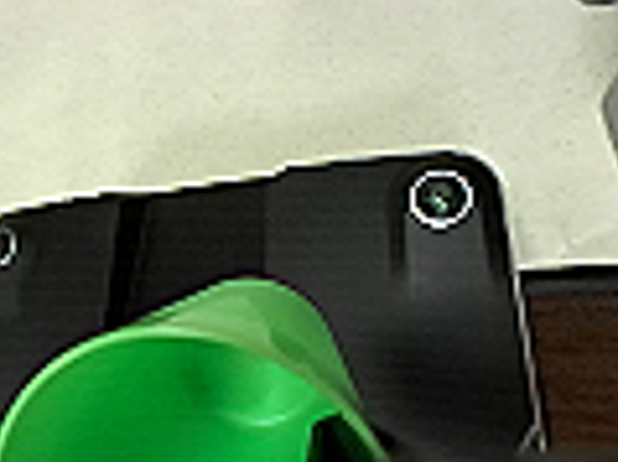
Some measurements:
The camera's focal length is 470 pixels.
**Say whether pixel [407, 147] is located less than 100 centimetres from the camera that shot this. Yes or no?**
yes

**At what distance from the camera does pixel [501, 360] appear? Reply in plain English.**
Approximately 40.4 centimetres.

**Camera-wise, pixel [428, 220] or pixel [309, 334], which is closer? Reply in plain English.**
Pixel [309, 334].

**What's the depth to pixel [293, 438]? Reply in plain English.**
Pixel [293, 438] sits about 16.8 centimetres away.

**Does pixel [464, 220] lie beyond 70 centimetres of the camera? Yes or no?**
no

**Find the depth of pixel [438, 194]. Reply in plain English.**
The depth is 44.3 centimetres.

